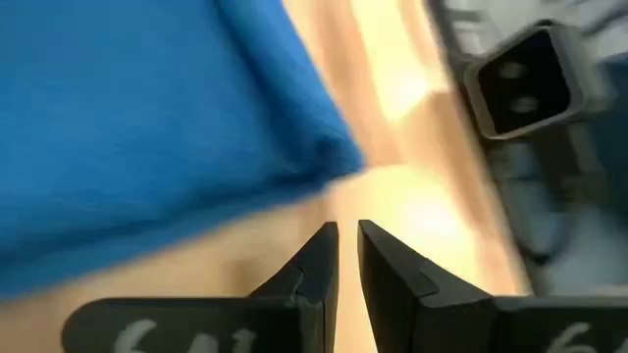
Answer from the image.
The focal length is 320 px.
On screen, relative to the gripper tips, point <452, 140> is higher.
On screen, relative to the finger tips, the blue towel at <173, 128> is higher.
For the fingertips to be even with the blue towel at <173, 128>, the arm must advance 0.017 m.
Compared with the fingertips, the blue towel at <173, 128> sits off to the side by 0.062 m to the left.
